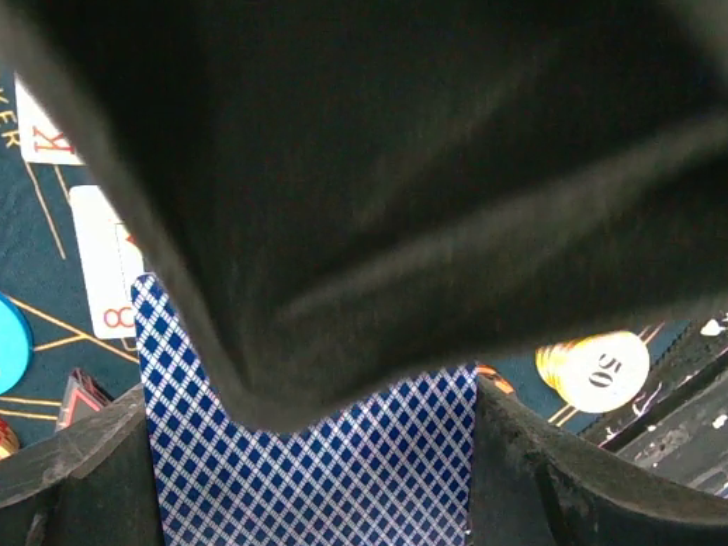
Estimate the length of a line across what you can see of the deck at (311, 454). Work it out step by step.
Actual span ~ 6.2 cm
Opposite edges: (152, 454), (471, 454)
Apparent span = 471 - 152 = 319 px
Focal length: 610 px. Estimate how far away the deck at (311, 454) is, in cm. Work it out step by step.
Depth = focal length * actual span / apparent span = 610 * 6.2 / 319 = 11.9 cm
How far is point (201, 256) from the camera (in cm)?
6.1
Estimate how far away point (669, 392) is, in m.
0.29
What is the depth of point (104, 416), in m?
0.11
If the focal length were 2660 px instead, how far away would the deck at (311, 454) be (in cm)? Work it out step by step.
Depth = focal length * actual span / apparent span = 2660 * 6.2 / 319 = 51.7 cm
